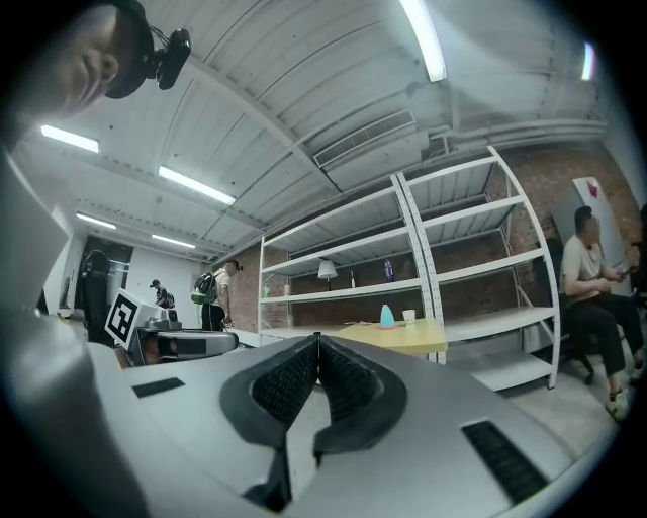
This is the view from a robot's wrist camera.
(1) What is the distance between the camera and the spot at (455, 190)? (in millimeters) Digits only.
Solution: 1179
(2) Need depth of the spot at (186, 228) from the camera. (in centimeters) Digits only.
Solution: 311.3
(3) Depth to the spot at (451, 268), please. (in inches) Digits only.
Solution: 52.0
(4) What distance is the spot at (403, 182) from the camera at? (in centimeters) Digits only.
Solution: 117.1
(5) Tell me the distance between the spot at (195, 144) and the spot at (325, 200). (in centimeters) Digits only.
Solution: 204.0
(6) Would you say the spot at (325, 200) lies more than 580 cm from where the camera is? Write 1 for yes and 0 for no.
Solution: 0
